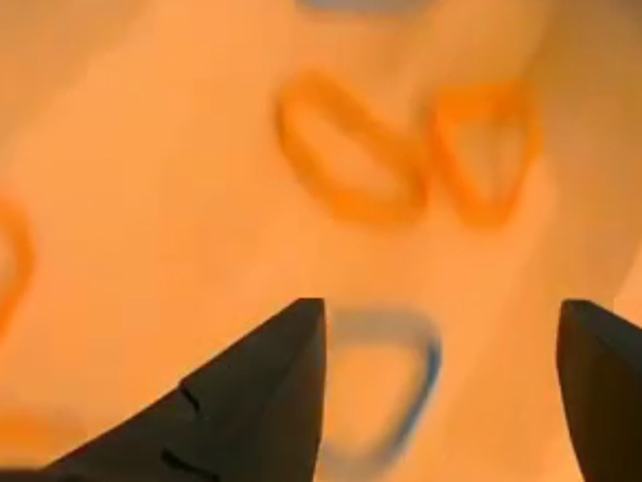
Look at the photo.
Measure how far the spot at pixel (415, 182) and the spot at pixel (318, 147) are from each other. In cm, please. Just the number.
4.4
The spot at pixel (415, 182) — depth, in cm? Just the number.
29.8
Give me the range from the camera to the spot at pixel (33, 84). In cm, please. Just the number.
25.9
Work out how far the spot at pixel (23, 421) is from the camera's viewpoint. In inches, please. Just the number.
8.9
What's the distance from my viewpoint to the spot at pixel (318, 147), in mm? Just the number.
288
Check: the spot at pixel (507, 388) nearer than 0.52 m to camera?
Yes
